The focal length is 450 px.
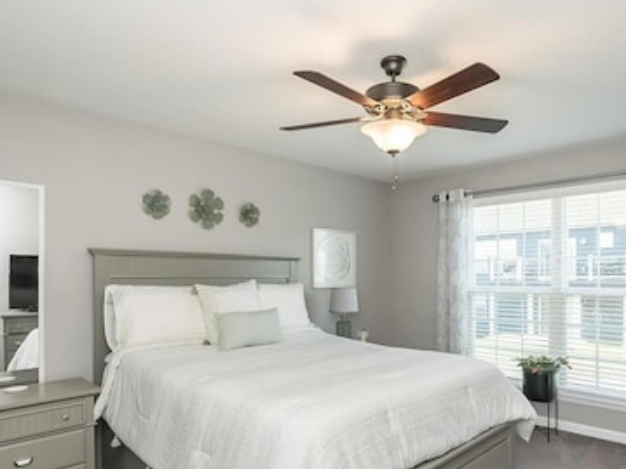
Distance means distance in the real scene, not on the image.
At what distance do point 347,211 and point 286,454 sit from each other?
11.7 ft

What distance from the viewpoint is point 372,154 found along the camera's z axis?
164 inches

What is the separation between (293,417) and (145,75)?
6.91 feet

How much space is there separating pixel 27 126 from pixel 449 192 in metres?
3.58

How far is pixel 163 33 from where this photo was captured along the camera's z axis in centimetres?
232

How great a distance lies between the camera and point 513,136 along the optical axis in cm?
358

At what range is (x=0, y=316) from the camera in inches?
116

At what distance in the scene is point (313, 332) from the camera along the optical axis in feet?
12.3

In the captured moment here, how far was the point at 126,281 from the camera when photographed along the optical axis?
134 inches

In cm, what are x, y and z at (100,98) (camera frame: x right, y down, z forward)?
(-132, -84, 315)

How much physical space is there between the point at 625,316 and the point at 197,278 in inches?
140

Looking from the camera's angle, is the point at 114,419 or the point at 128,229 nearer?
the point at 114,419

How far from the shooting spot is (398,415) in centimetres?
189

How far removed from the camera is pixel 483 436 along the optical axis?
7.47ft

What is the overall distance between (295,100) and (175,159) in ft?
4.10

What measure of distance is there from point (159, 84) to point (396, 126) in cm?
151

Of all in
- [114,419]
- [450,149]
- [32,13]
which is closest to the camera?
[32,13]

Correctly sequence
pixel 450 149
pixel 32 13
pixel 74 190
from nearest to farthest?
pixel 32 13, pixel 74 190, pixel 450 149

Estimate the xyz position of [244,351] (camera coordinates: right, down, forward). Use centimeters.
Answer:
(-43, 79, 300)

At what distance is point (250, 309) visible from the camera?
350cm

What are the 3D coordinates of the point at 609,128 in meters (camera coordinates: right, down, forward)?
(2.27, -0.80, 3.32)

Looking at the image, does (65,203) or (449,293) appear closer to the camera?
(65,203)
